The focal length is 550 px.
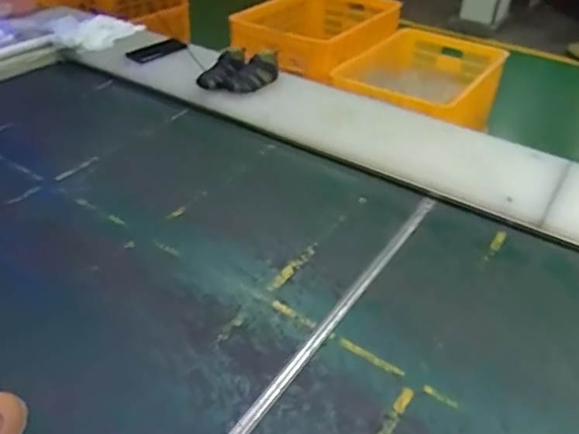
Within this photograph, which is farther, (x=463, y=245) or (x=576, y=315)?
(x=463, y=245)

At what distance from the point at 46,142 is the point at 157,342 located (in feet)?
2.40

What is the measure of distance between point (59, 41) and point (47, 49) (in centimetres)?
4.6

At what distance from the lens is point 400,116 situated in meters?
1.34

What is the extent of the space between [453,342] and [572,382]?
0.17 m

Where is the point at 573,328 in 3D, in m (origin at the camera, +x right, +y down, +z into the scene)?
(0.435, 0.170, 0.835)

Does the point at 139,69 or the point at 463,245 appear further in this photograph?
the point at 139,69

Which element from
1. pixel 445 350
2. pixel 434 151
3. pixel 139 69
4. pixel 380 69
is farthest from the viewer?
pixel 380 69

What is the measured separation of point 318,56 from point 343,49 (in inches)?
3.56

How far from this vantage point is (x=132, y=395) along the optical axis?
70.7 cm

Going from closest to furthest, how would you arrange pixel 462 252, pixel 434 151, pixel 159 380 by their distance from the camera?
pixel 159 380
pixel 462 252
pixel 434 151

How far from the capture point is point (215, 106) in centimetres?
133.4

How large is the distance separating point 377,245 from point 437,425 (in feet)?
1.15

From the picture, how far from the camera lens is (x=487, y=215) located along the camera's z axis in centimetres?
104.4

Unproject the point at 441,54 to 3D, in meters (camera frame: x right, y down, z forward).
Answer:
(0.595, -0.636, 2.140)

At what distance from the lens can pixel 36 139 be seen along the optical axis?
4.187 feet

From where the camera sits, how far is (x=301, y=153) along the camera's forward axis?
1215mm

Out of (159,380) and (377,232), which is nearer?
(159,380)

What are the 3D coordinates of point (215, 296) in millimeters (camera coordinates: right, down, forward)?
(-116, 124, 855)

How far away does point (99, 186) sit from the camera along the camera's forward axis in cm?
114.5

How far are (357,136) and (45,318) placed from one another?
83.9 cm

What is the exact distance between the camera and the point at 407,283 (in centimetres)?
89.8

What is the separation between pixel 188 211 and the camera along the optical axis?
3.407ft
